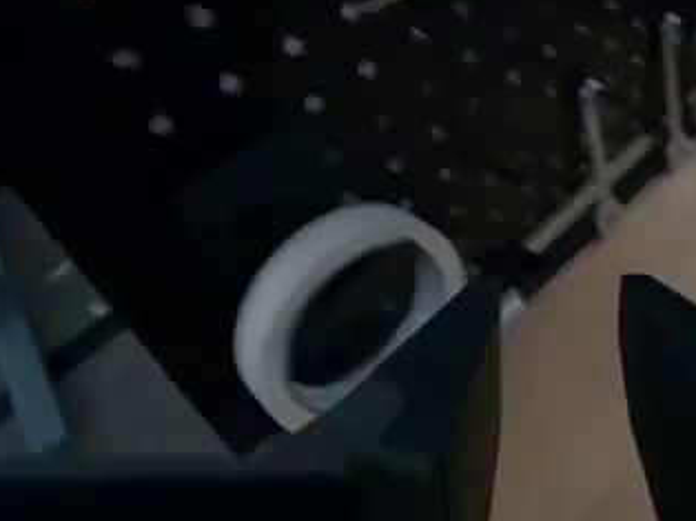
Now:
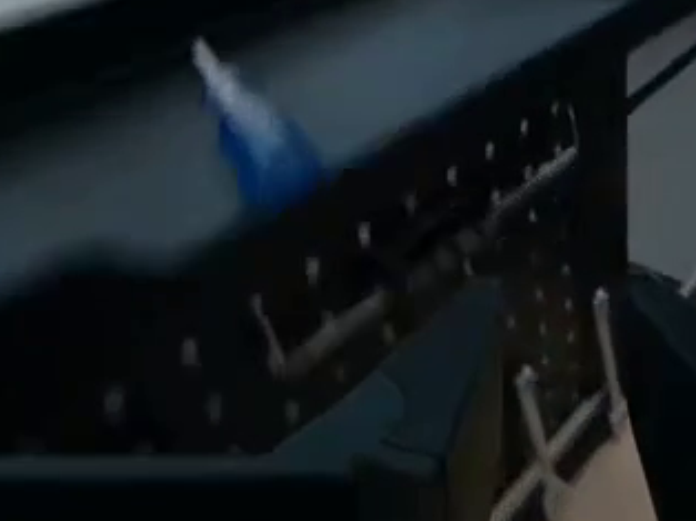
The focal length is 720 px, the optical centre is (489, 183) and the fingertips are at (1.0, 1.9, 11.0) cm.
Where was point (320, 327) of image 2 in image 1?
out of view
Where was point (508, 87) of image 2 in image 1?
out of view
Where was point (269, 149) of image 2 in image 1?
out of view
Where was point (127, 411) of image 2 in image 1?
[211, 28]
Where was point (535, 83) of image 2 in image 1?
out of view
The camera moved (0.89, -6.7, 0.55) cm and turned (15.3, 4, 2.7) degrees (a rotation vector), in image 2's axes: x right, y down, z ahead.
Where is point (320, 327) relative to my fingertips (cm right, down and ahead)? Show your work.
Match in image 1: out of view, so can't triangulate
Depth by eye: about 33.5 cm
Right of the camera = (x - centre x) * depth / focal length = (320 - 489) * 33.5 / 720 = -7.9 cm
Down from the camera = (y - centre y) * depth / focal length = (327 - 183) * 33.5 / 720 = 6.7 cm
Offset = (right, down, depth) - fingertips = (-7.9, 6.7, 33.5) - (1.0, 1.9, 11.0) = (-8.9, 4.8, 22.5) cm
If I closed now, would that point be between the fingertips? no
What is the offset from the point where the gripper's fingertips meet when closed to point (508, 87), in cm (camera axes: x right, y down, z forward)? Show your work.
Match in image 1: out of view, so can't triangulate
Depth by eye: about 25.8 cm
Right of the camera = (x - centre x) * depth / focal length = (508 - 489) * 25.8 / 720 = 0.7 cm
Down from the camera = (y - centre y) * depth / focal length = (87 - 183) * 25.8 / 720 = -3.4 cm
Offset = (right, down, depth) - fingertips = (0.7, -3.4, 25.8) - (1.0, 1.9, 11.0) = (-0.3, -5.3, 14.8) cm
If I closed now, would that point be between the fingertips? no
